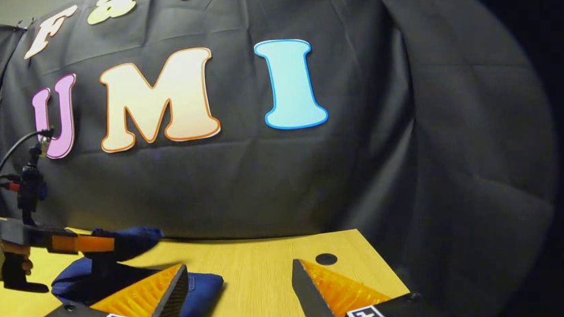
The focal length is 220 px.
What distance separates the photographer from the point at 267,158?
0.562m

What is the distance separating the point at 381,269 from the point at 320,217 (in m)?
0.265

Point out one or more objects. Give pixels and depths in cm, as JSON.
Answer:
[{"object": "jeans", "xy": [201, 292], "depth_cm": 32.9}]

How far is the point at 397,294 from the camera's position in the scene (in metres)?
0.316

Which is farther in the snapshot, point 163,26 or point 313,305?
point 163,26

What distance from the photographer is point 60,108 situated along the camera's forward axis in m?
0.436

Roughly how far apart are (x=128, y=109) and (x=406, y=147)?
0.906 meters

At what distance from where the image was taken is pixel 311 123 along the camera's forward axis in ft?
1.878

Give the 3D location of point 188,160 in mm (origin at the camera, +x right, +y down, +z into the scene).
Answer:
(-244, 3, 532)

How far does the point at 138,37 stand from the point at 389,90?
86.1 centimetres

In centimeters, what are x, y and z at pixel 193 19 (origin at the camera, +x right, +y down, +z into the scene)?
(-25.4, -52.8, 53.4)

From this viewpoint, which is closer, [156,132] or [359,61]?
[156,132]

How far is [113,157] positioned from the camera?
1.628 feet

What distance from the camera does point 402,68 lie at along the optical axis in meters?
0.645

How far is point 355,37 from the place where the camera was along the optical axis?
605mm

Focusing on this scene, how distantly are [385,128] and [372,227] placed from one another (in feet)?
1.255

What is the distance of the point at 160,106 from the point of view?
1.686ft

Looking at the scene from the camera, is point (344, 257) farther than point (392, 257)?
No
